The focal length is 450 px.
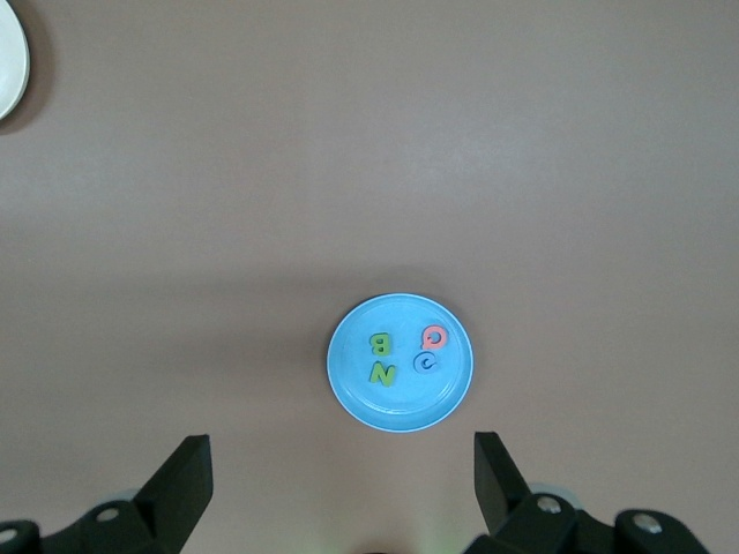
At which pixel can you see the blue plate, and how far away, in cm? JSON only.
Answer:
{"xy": [358, 397], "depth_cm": 63.3}

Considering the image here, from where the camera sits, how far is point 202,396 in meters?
0.65

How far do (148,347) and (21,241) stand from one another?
227mm

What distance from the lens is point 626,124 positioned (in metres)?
0.57

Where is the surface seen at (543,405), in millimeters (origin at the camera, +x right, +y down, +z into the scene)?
(244, 181, 635)

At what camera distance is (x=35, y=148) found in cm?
59.5

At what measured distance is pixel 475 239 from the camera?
600mm

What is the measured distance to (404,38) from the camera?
0.56 metres

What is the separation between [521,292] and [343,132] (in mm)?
321

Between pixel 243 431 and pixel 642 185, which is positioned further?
pixel 243 431

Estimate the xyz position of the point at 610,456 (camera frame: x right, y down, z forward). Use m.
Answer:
(0.347, 0.259, 0.645)

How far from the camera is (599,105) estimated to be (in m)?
0.57

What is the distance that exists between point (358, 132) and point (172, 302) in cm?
34.8

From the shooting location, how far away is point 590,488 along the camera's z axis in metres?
0.65

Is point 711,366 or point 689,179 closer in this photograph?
point 689,179

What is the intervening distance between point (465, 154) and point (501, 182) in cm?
6.1

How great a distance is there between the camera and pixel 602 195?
0.59 m
